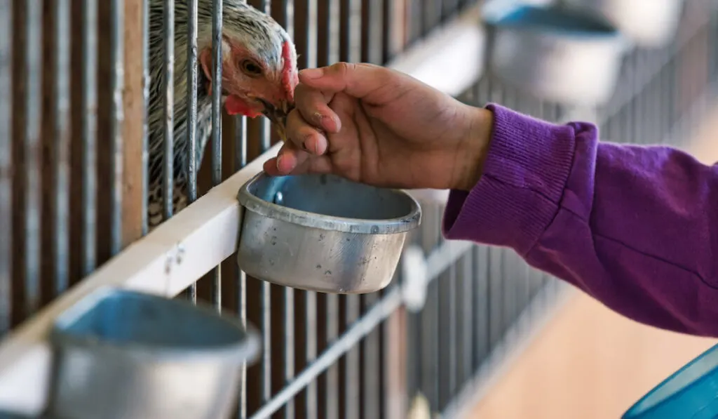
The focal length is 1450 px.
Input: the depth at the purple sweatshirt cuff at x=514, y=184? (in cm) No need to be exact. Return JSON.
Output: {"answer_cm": 98}
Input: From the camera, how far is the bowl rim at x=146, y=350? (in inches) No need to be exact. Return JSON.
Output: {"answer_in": 27}
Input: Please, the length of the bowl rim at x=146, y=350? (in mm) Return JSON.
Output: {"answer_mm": 99}
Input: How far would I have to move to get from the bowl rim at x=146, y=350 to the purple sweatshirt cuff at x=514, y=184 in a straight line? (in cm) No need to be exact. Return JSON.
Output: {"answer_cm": 37}
